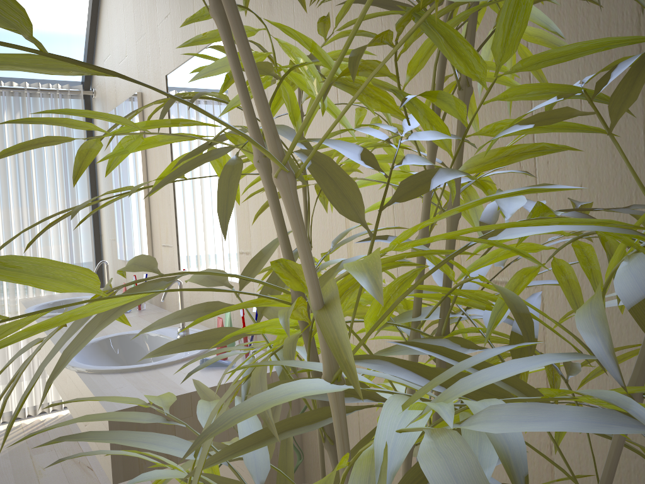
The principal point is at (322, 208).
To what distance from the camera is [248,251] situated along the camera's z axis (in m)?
1.86

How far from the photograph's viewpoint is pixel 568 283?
404mm

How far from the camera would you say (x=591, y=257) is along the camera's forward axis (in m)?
0.38

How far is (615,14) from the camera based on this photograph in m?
0.80

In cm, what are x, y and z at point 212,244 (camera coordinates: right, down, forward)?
(-42, 14, 214)

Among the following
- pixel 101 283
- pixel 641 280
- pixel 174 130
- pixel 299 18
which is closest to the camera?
pixel 641 280

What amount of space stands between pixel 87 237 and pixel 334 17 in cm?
285

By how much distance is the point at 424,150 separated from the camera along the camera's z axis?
75 cm

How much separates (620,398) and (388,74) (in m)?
0.25

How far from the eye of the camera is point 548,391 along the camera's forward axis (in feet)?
0.72

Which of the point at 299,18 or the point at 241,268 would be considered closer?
the point at 299,18

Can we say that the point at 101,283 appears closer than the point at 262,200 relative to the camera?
No

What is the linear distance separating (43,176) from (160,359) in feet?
6.52

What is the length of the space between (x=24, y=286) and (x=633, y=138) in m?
3.55

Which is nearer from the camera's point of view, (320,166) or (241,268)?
(320,166)

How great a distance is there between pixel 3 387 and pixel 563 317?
3649 mm

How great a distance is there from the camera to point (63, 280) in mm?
267

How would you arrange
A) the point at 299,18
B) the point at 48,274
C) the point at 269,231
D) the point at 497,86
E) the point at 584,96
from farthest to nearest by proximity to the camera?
1. the point at 269,231
2. the point at 299,18
3. the point at 497,86
4. the point at 584,96
5. the point at 48,274

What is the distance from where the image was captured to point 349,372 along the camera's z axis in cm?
24

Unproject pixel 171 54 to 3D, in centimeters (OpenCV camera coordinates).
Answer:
(-65, -66, 239)

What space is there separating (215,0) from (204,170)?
1838mm

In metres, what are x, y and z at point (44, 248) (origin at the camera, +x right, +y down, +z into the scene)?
(-1.76, 0.25, 3.53)

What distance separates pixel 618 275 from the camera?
0.24 m
